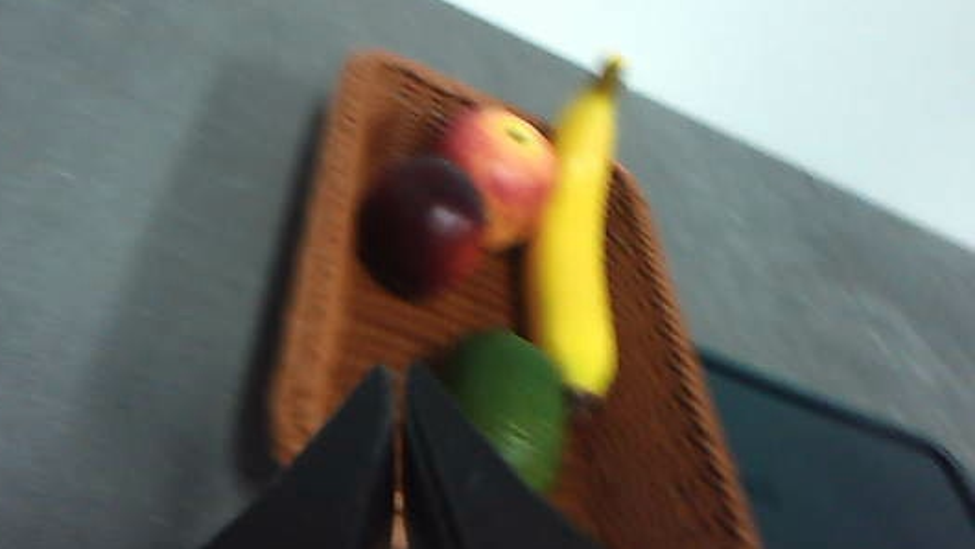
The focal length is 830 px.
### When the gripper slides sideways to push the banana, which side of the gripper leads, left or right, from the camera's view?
Right

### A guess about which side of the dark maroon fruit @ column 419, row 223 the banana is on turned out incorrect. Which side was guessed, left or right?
Left

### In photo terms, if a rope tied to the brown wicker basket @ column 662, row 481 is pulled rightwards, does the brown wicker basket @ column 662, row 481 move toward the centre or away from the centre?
Away from the centre

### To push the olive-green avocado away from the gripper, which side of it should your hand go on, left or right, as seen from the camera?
Left

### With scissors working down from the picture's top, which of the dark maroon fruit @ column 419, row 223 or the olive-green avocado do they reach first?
The dark maroon fruit

